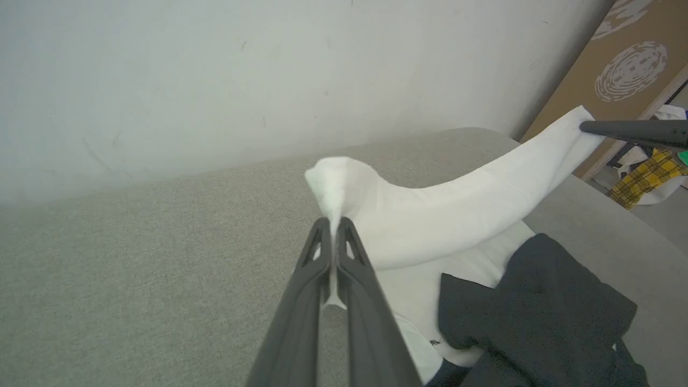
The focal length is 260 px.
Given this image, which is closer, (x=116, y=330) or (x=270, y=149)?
(x=116, y=330)

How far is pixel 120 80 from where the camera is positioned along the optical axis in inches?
13.61

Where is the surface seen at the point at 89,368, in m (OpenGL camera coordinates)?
(-0.166, -0.121, -0.164)

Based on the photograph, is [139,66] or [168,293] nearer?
[168,293]

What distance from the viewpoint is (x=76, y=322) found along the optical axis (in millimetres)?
184

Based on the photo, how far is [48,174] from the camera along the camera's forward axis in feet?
1.213

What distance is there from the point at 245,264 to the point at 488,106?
2.887 ft

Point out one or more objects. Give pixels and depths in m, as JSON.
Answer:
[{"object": "wall", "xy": [215, 80], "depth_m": 0.405}]

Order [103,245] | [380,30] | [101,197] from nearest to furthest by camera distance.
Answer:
1. [103,245]
2. [101,197]
3. [380,30]

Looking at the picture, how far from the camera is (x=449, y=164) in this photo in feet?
1.422

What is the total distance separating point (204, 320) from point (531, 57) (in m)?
1.023

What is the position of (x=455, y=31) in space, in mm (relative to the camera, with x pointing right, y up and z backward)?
(251, 339, -571)

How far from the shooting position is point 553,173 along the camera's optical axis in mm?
236

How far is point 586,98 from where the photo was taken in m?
0.796

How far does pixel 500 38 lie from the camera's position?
2.145ft

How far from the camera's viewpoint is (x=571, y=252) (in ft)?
1.067

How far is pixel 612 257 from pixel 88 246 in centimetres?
60.6

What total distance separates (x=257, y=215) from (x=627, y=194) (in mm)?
1591
